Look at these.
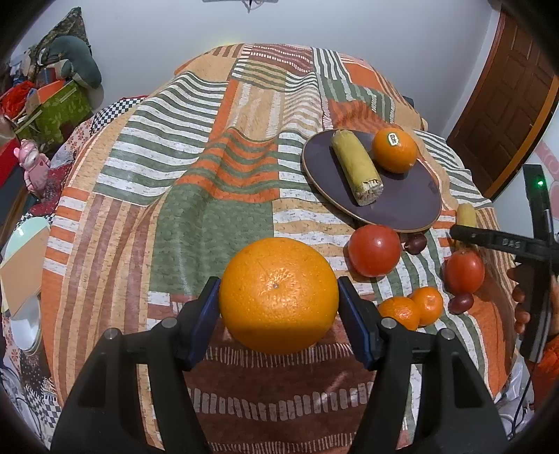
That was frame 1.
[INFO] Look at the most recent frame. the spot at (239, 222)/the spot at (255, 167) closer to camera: the spot at (239, 222)
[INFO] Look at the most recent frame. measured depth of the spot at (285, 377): 118 millimeters
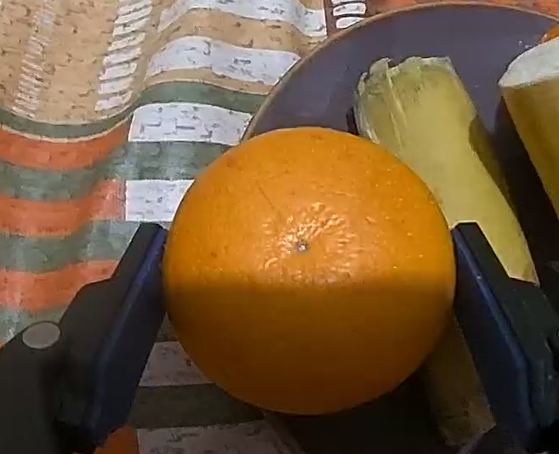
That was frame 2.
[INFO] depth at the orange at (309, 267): 95 millimeters
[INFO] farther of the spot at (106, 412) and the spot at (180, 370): the spot at (180, 370)
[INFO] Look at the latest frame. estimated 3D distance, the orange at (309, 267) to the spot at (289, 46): 106 millimeters
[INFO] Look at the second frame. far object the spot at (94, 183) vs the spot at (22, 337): the spot at (94, 183)
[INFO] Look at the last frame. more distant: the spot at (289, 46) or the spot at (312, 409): the spot at (289, 46)
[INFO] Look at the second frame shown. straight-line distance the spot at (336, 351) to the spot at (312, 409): 19 millimeters
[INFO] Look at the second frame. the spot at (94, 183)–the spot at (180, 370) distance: 63 millimeters
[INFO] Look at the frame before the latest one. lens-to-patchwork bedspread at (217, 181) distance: 211 millimeters
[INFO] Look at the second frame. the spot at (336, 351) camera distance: 97 millimeters
